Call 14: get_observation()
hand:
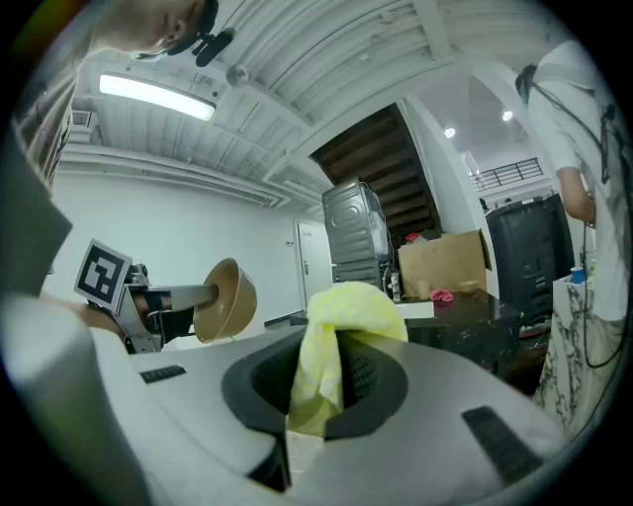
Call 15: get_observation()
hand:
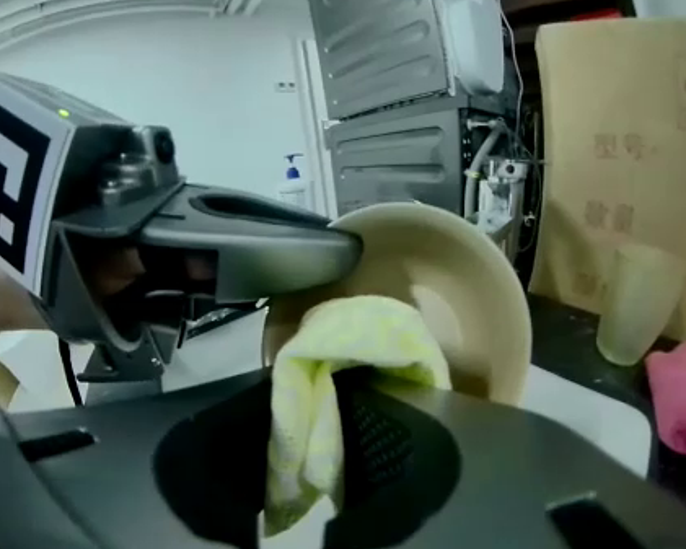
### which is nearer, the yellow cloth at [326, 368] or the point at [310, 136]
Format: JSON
{"answer": "yellow cloth at [326, 368]"}

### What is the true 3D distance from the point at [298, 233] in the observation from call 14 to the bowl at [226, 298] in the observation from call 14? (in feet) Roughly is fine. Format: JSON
{"answer_ft": 10}

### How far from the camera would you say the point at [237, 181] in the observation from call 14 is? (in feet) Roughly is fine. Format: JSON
{"answer_ft": 7}

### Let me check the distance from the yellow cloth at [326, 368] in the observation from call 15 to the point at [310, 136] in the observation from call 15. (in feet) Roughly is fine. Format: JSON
{"answer_ft": 8}

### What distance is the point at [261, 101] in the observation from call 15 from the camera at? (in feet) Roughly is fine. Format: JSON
{"answer_ft": 6}

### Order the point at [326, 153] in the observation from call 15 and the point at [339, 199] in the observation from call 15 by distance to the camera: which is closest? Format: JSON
{"answer": "point at [339, 199] in the observation from call 15"}

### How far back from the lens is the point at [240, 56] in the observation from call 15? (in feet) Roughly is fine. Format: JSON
{"answer_ft": 5}

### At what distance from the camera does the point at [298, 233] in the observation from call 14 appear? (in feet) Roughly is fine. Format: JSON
{"answer_ft": 11}

